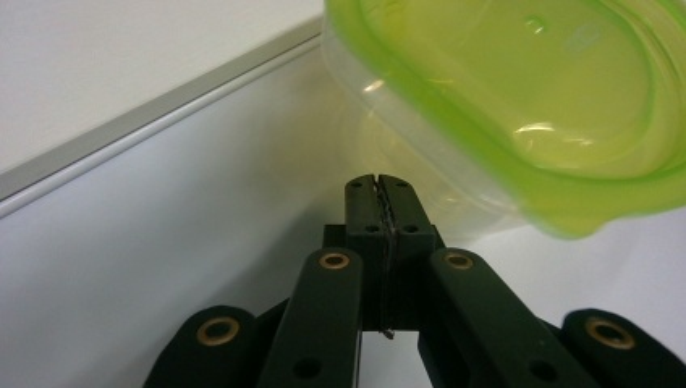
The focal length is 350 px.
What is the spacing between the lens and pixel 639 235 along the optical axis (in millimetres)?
143

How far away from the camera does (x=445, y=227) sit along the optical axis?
4.62 inches

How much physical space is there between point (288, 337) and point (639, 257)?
15.1cm

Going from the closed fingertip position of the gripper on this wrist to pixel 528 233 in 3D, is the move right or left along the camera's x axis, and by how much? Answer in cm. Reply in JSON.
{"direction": "right", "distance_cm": 5.5}

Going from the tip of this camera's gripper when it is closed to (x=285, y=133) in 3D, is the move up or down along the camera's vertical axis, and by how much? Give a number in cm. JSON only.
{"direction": "up", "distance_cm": 3.0}

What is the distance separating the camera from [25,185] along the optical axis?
0.099 m

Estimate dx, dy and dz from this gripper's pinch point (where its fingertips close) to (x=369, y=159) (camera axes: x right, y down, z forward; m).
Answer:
(0.000, -0.020, 0.010)

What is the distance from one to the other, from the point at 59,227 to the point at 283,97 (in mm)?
85

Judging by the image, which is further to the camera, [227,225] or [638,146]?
[638,146]

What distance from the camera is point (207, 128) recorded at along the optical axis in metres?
0.126

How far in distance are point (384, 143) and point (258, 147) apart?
1.81 inches

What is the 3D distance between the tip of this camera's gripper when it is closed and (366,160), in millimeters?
21

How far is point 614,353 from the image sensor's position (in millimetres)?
54

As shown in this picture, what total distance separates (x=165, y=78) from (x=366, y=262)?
0.303 ft

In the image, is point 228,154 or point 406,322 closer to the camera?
point 406,322

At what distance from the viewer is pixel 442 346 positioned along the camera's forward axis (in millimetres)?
69

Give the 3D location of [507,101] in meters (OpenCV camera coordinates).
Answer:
(0.078, -0.044, 0.166)

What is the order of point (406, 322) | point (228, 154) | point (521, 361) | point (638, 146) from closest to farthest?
point (521, 361)
point (406, 322)
point (228, 154)
point (638, 146)

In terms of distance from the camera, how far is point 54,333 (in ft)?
0.296

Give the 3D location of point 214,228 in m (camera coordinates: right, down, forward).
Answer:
(-0.041, 0.011, 0.111)

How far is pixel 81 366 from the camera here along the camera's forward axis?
0.290 feet

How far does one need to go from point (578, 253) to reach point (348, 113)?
0.103 m

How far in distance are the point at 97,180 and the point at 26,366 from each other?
53mm

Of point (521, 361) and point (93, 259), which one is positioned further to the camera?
point (93, 259)

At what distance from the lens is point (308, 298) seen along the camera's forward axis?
60mm

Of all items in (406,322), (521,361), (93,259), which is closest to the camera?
(521,361)

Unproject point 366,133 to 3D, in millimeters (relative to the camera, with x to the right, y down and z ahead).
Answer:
(9, -23, 130)
